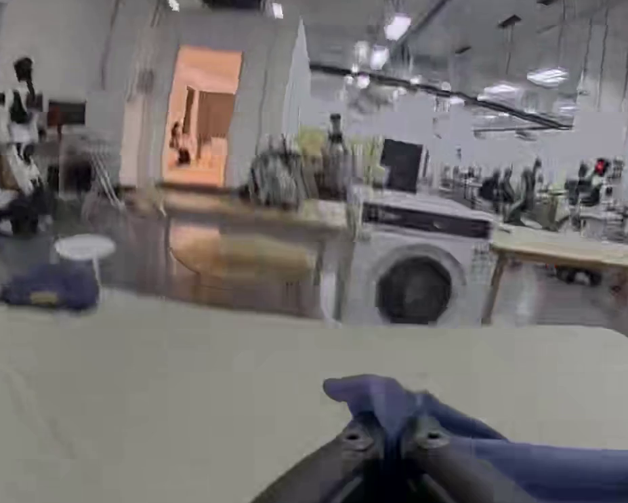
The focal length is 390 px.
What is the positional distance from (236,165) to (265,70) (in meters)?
1.67

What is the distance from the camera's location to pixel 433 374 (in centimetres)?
85.7

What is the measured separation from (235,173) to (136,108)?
6.582ft

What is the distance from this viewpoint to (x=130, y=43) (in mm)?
5088

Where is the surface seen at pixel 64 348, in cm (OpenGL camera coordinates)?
(-55.3, -20.8, -72.8)

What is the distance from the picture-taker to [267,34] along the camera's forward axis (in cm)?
579.3

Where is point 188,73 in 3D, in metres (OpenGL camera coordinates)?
(-2.251, 2.995, -6.048)

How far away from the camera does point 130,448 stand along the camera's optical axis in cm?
52.5

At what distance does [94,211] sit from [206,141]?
8.435ft

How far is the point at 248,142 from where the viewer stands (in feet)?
20.70

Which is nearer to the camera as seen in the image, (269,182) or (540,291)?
(269,182)

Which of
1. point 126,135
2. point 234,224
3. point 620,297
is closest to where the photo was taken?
point 234,224

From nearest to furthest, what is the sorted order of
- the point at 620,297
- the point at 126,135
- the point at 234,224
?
1. the point at 234,224
2. the point at 620,297
3. the point at 126,135

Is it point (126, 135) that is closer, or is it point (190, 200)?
point (190, 200)

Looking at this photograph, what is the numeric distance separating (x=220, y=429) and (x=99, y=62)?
644.0 cm

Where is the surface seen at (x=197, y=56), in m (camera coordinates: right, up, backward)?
(-2.105, 3.269, -5.957)

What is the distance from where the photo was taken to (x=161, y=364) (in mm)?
769

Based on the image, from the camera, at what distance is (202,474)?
0.51m

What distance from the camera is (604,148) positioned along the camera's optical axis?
17.518 ft

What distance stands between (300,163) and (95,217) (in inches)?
139.27

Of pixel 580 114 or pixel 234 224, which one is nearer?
pixel 234 224

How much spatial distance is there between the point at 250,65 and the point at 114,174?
109.94 inches

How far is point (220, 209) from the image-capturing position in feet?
5.30
